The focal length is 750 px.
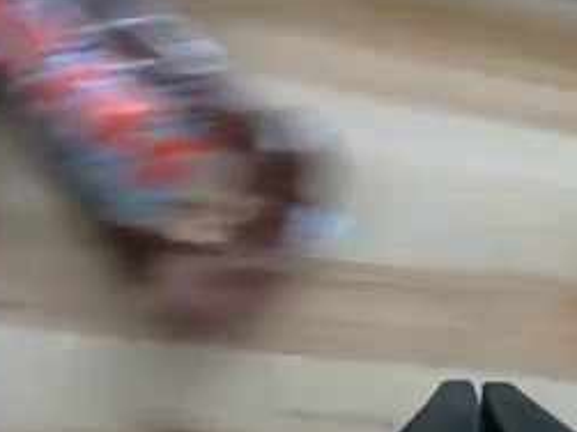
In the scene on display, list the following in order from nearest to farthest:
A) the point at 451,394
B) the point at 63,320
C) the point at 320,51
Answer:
the point at 451,394
the point at 63,320
the point at 320,51

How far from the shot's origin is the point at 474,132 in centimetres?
16.4

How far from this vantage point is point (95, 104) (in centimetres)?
13.7

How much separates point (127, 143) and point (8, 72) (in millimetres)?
21

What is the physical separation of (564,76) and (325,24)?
0.06 m

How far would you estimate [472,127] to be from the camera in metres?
0.16

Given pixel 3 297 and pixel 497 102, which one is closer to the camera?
pixel 3 297

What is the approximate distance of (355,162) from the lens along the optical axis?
15.8 centimetres

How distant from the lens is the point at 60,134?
0.440ft

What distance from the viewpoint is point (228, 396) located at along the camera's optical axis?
0.460ft

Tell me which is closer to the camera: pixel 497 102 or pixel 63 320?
pixel 63 320

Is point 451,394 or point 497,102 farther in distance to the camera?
point 497,102

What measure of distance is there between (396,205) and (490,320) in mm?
31

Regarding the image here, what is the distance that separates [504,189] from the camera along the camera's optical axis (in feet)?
0.53

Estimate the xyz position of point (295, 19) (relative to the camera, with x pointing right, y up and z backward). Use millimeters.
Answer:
(2, 42, -167)

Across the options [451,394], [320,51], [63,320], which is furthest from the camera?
[320,51]

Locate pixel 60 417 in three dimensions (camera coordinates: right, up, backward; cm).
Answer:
(-3.9, -3.6, -13.6)

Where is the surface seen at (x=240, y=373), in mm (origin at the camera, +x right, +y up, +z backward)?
(-9, -30, -142)

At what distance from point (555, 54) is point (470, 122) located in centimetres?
3.0

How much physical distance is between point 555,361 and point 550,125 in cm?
5.5

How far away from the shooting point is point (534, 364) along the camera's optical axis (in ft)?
0.49

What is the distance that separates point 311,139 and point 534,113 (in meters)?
0.05

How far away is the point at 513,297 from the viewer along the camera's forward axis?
6.01 inches
